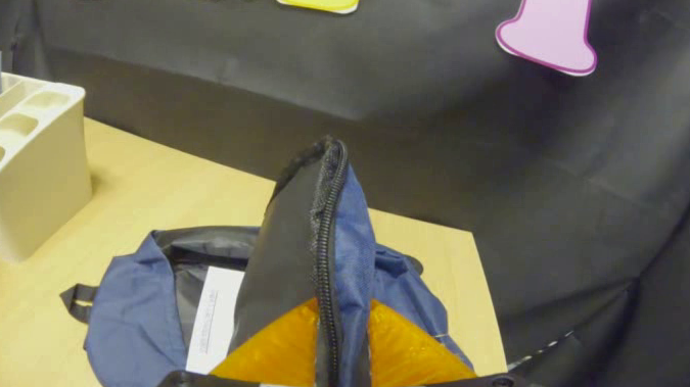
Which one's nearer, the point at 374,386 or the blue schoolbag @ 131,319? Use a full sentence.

Comparing the point at 374,386 and the blue schoolbag @ 131,319, the smaller distance from the camera belongs to the point at 374,386.

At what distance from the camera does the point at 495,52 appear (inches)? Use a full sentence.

Along the camera's viewing axis, the point at 495,52 is 16.7 inches out.

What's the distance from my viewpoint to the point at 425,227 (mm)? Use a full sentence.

The distance from the camera to the point at 425,227 is 630 millimeters.

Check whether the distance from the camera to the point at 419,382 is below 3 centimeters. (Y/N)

N

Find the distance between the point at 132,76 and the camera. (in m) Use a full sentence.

From where the picture was taken, the point at 132,76 is about 0.583 meters away.

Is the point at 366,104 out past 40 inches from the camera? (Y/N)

N

